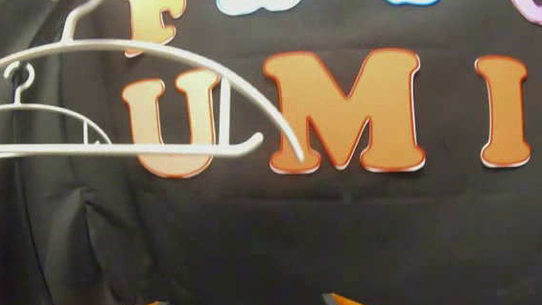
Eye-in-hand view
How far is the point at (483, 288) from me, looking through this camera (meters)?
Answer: 0.612 meters.
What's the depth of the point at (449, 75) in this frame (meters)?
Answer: 0.624 meters.
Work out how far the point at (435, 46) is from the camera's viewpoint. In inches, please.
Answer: 24.6 inches.
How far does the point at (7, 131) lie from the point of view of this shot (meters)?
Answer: 0.605 meters.
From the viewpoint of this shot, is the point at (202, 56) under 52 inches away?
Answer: Yep.
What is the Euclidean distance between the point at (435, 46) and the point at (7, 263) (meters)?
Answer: 1.394 meters.
